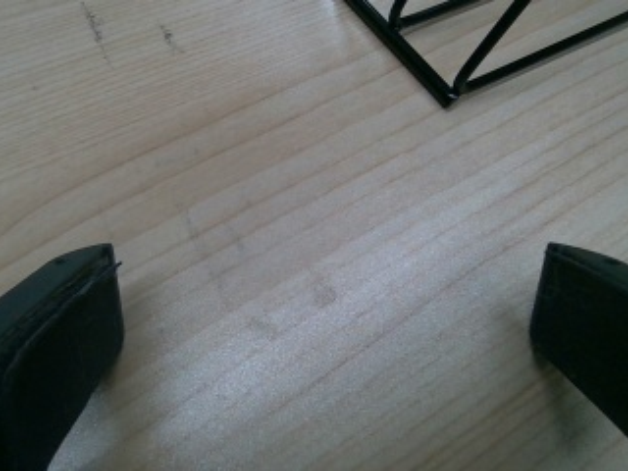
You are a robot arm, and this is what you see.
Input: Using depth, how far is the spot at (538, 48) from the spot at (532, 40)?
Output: 4 millimeters.
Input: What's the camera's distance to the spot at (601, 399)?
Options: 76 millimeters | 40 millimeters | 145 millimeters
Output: 76 millimeters
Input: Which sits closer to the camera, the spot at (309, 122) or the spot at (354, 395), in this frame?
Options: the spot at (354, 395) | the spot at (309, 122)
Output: the spot at (354, 395)
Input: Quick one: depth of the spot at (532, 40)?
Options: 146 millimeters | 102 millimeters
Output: 146 millimeters
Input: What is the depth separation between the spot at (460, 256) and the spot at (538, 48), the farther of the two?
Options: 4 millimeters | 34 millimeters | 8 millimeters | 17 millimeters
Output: 34 millimeters
